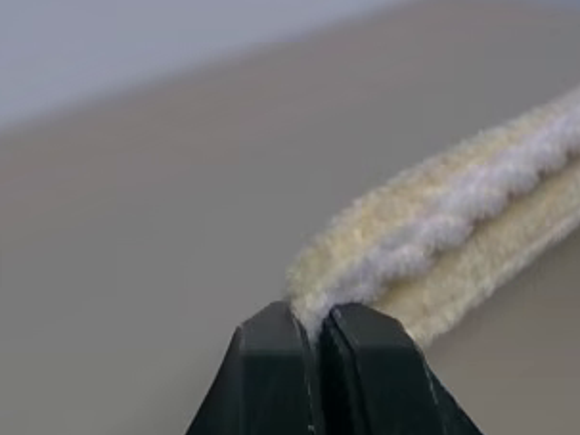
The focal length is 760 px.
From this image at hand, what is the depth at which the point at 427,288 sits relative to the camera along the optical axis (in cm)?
11.2

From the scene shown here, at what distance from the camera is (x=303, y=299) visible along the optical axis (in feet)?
0.317

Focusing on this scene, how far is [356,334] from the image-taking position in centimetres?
8.1

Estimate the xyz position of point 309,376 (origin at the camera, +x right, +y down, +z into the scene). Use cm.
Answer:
(0.2, 1.6, 7.5)

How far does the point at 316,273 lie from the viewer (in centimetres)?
10.0

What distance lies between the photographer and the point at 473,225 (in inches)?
4.56

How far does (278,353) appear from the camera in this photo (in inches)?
3.04

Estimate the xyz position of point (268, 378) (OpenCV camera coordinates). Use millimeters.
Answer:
(-2, 16, 73)

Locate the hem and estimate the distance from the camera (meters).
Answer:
[487,190], 0.115 meters

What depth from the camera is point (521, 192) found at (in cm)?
12.0

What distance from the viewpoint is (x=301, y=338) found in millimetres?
83
